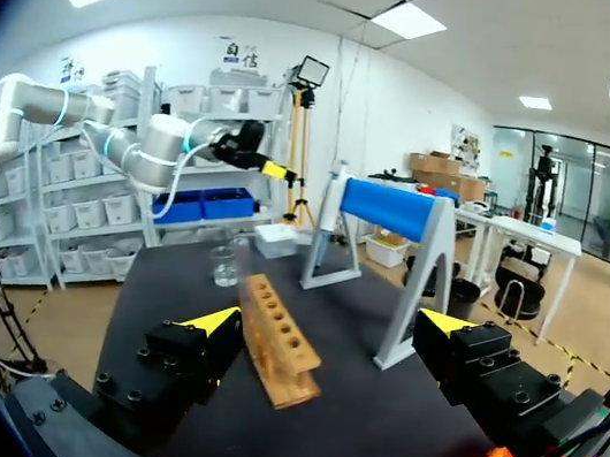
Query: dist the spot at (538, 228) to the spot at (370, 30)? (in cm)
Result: Approximately 269.2 cm.
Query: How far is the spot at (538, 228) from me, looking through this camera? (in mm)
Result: It's roughly 1219 mm from the lens.
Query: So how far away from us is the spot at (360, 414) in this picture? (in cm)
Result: Estimated at 24.9 cm.
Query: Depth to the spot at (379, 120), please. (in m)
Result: I'd say 2.889 m.
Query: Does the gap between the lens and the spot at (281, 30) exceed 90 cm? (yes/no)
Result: yes
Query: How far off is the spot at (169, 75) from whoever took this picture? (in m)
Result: Its depth is about 1.773 m.
